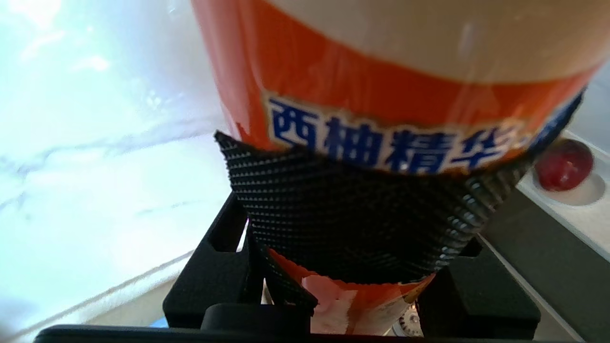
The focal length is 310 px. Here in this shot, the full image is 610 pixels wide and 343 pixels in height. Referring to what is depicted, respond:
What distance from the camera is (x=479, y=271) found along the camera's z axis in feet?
0.273

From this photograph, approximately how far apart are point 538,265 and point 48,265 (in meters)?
0.875

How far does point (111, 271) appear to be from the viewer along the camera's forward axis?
54.7cm

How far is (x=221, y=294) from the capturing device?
0.077m

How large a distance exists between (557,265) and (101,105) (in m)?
0.770

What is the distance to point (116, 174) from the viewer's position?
43.7 centimetres

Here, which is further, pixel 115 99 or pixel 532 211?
pixel 532 211

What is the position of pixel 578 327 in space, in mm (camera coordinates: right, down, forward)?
(508, 282, 570)

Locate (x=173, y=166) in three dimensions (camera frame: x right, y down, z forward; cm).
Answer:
(-19.6, -1.4, 46.2)

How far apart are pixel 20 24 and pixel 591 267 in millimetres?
818

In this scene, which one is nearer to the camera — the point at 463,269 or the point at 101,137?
the point at 463,269

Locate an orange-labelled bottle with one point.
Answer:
[381, 95]

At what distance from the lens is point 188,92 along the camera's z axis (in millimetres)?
402

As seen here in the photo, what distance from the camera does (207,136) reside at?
45.2 centimetres

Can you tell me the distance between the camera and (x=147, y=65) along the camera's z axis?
1.198 ft

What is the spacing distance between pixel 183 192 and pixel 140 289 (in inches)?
10.06

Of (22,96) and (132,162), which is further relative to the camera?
(132,162)

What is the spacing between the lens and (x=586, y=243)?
48.5 cm
